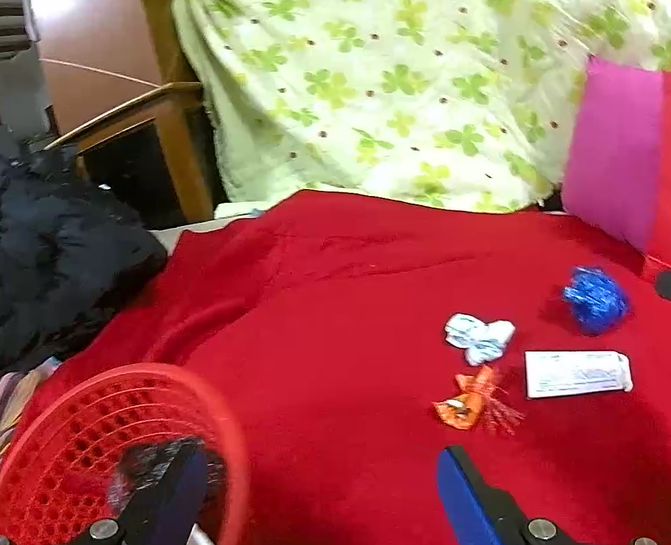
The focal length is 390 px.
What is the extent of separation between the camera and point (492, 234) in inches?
28.41

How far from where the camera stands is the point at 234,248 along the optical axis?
2.224ft

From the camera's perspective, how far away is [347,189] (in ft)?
3.249

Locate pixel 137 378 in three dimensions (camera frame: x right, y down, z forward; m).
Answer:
(-0.155, 0.077, 0.271)

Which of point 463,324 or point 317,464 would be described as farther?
point 463,324

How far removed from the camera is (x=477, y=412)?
0.328 metres

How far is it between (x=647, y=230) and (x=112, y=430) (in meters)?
0.795

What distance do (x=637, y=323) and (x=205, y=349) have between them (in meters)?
0.595

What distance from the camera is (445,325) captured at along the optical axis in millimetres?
481

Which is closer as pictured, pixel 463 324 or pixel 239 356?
pixel 463 324

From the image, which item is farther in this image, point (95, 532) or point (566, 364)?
point (566, 364)

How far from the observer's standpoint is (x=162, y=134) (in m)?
0.925

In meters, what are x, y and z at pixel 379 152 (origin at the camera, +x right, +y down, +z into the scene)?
(0.112, -0.304, 0.956)

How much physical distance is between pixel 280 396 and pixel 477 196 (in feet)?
2.406

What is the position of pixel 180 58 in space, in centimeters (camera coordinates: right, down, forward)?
(-43.1, -65.0, 96.8)

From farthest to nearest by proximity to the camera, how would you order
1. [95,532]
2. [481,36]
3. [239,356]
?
[481,36]
[239,356]
[95,532]

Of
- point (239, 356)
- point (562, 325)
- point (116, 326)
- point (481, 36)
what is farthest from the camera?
point (481, 36)

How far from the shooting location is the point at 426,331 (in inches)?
18.78

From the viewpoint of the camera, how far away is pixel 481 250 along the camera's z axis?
2.161 feet

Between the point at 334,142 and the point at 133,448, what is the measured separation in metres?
0.837

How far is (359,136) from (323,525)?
2.947ft

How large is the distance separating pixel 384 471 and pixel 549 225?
25.70 inches

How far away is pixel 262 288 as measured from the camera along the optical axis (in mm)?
657
